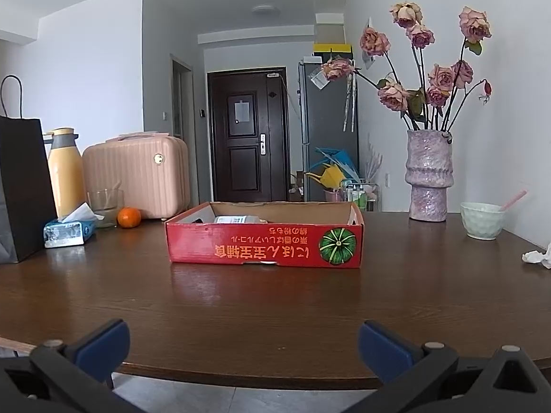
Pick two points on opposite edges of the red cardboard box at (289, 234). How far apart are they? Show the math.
True span ≈ 31.4 cm
Opposite edges: (166, 233), (362, 235)
Apparent span = √((362 − 166)² + (235 − 233)²) = 196 px
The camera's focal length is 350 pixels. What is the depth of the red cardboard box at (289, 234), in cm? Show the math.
Depth = focal length × true span ÷ apparent span = 350 × 31.4 ÷ 196 = 56.1 cm
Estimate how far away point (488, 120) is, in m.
0.760
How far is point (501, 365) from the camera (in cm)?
6.4
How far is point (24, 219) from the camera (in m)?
0.663
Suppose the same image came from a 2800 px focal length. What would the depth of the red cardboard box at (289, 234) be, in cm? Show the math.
Depth = focal length × true span ÷ apparent span = 2800 × 31.4 ÷ 196 = 448.6 cm
